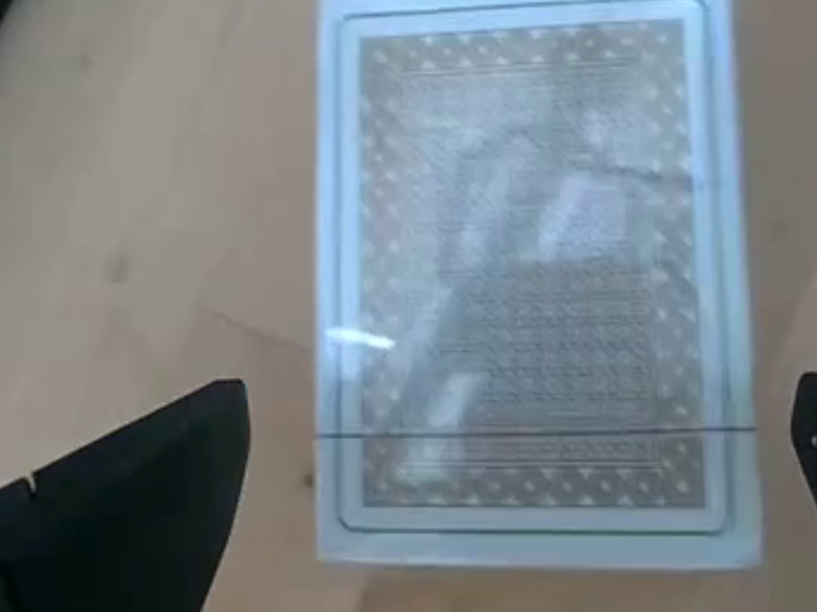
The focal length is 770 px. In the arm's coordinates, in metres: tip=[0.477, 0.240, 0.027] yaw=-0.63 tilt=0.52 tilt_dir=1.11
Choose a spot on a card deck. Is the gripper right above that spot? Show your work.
Card deck: at (527, 260)
Where the gripper would land: (515, 401)
Gap right in the image ≈ 0.002 m
Gap up in the image ≈ 0.020 m
Image right, in the arm's axes = (cos(yaw), sin(yaw)) = (cos(-0.63), sin(-0.63)) = (0.808, -0.589)
Image up, in the arm's axes = (-sin(yaw), cos(yaw)) = (0.589, 0.808)
Move = gap right × image right + gap up × image up = 0.002 × (0.808, -0.589) + 0.020 × (0.589, 0.808) = (0.013, 0.015) m
Goal = tip + move = (0.477, 0.240) + (0.013, 0.015) = (0.490, 0.255) m
Length of the move = √(0.013² + 0.015²) = 0.01985 m
Lined up (within 0.02 m)? 0.01985 < 0.02, so yes
